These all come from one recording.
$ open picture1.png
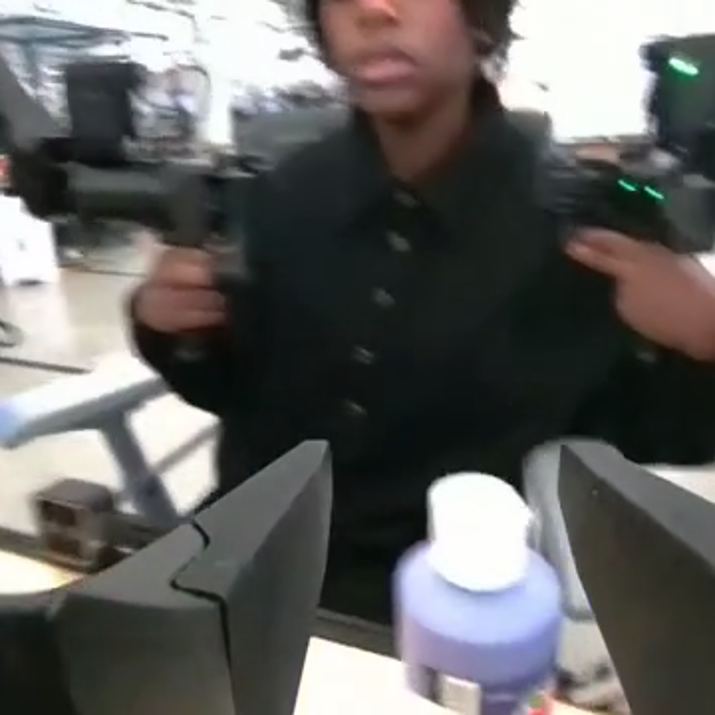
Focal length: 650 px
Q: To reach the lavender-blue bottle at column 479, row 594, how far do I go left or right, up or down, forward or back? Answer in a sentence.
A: It's 0.015 metres to the right, 0.069 metres down and 0.053 metres forward.
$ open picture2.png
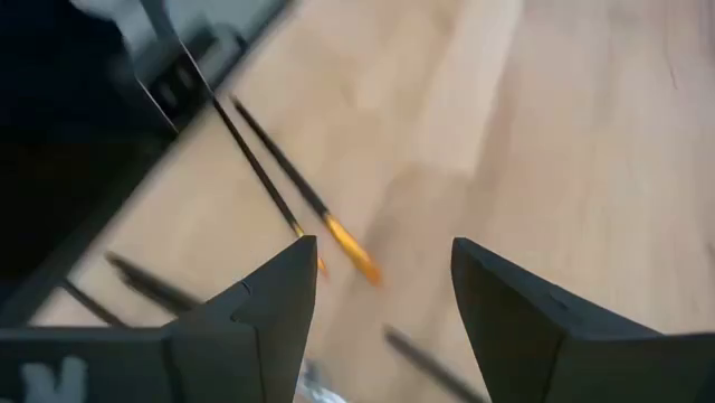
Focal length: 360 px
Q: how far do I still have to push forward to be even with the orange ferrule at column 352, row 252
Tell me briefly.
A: 0.080 metres along the approach axis.
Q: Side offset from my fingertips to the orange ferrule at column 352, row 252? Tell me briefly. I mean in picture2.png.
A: Probably 0.012 metres to the left.
